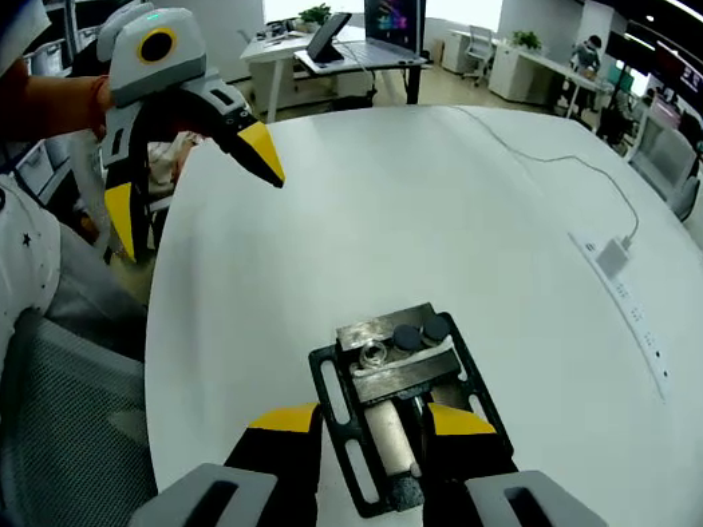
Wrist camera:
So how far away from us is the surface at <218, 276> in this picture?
0.30 metres
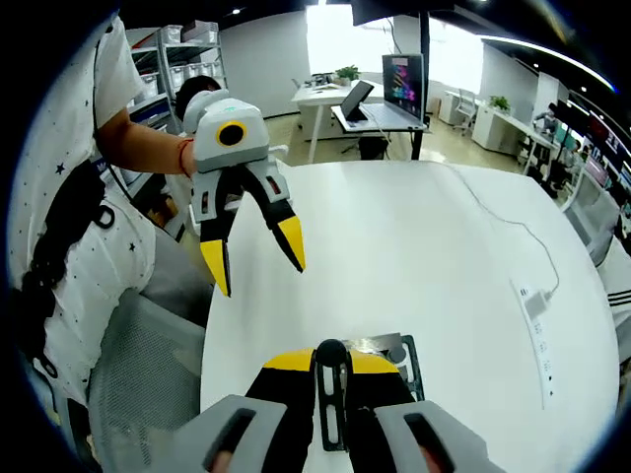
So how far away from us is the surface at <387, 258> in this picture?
0.36 metres
